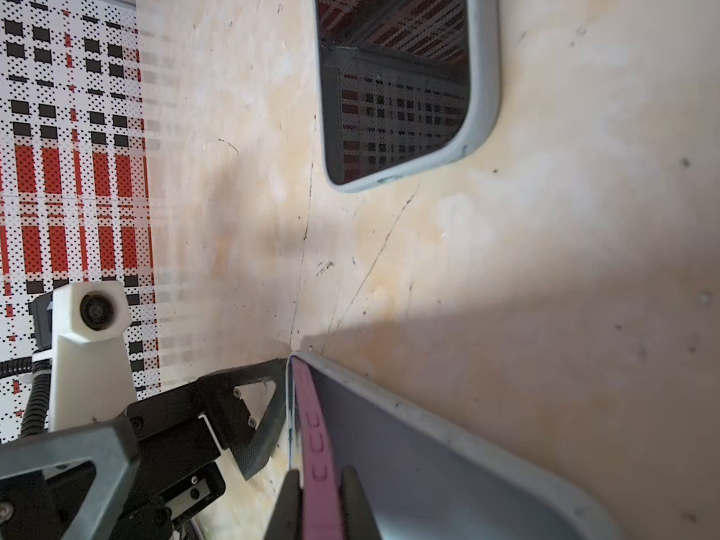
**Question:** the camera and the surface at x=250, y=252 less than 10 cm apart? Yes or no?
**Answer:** No

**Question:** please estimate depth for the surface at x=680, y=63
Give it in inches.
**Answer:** ~3.0 in

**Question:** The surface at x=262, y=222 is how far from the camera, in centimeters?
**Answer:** ~22.7 cm

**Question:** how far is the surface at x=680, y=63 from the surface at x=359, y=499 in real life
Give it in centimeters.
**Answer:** ~10.1 cm

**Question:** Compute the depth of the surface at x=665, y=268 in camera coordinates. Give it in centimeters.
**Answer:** ~8.0 cm

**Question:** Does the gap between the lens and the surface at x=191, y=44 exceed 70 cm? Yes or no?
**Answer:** No

